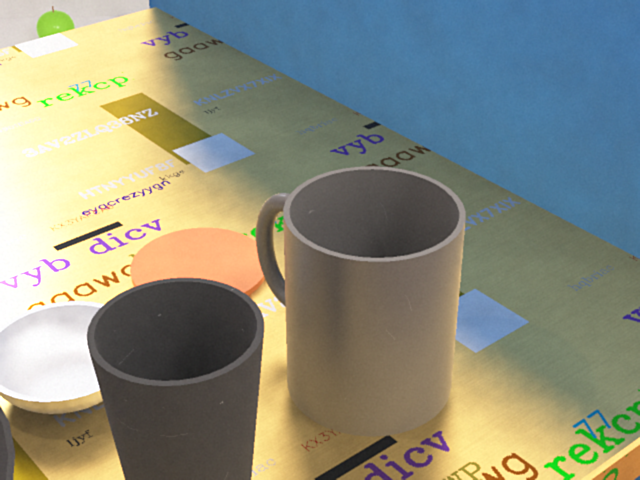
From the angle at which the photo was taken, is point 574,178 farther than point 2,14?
No

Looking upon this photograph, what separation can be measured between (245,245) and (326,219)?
130mm

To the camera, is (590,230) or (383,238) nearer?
(383,238)

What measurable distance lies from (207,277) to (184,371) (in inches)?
6.81

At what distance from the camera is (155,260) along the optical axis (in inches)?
26.66

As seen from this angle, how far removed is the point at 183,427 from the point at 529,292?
11.53 inches

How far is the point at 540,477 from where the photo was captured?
0.526 metres

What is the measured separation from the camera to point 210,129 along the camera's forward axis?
836mm

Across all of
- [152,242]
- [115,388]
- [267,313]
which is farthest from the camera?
[152,242]

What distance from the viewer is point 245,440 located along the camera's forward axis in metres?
0.457

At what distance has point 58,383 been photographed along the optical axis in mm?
579

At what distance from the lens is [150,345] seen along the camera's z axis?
0.481m

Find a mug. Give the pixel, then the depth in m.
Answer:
[365, 308], 0.507 m

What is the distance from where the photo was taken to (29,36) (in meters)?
1.895

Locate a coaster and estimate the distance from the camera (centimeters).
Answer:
[200,258], 67.9 centimeters

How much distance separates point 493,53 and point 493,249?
0.437 feet

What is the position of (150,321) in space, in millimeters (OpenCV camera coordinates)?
(-74, 36, 476)

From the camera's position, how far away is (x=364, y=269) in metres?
0.495

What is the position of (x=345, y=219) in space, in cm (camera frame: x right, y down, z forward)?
(1.4, -1.1, 57.9)
